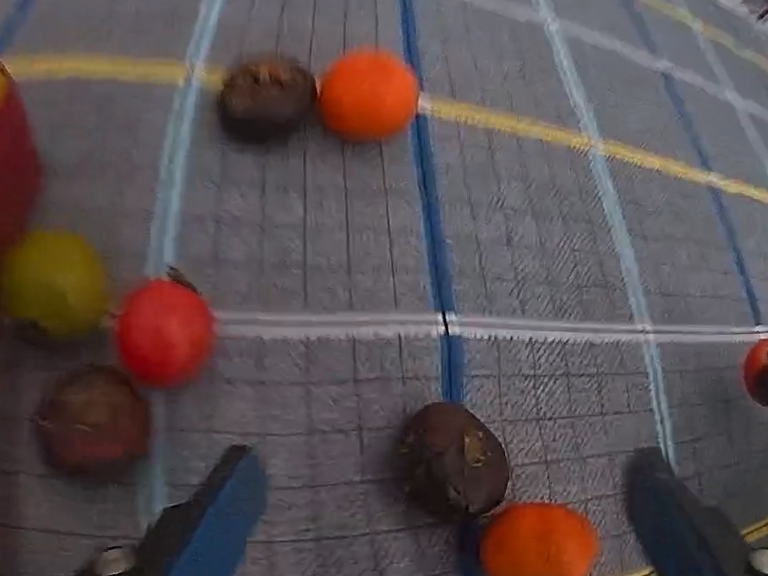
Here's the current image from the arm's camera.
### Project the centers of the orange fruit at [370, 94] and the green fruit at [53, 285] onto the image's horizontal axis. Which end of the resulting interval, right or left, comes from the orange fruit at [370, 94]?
right

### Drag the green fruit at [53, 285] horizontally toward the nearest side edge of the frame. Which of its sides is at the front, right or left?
left

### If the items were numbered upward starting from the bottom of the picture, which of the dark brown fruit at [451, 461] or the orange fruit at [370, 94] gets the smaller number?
the dark brown fruit

